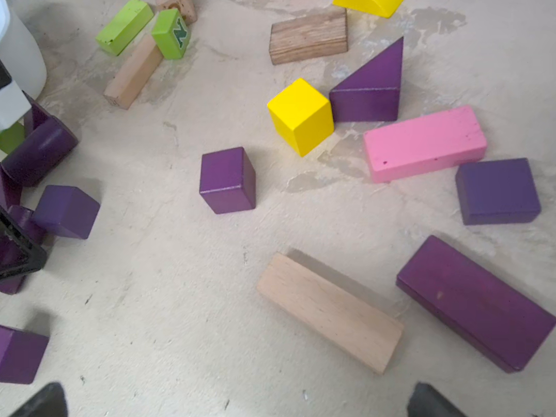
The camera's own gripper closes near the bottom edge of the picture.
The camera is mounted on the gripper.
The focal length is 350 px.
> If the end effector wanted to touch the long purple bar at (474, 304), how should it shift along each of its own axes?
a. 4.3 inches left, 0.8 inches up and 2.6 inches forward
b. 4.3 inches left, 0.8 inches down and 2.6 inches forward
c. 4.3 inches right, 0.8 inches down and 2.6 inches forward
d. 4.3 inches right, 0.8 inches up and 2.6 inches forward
c
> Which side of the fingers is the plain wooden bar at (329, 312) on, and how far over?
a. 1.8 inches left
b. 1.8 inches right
b
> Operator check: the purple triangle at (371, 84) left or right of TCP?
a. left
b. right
b
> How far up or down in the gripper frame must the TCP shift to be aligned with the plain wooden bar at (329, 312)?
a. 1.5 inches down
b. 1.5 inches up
a
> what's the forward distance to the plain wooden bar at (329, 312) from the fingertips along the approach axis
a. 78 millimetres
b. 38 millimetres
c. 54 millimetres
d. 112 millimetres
a
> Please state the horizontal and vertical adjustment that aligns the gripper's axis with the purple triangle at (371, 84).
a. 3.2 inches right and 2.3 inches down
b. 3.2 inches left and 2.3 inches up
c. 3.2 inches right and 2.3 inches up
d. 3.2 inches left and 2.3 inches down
c
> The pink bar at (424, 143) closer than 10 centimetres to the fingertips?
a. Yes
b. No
b
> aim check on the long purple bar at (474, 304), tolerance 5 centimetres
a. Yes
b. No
b
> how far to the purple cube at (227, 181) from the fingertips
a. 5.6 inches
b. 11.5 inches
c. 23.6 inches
a
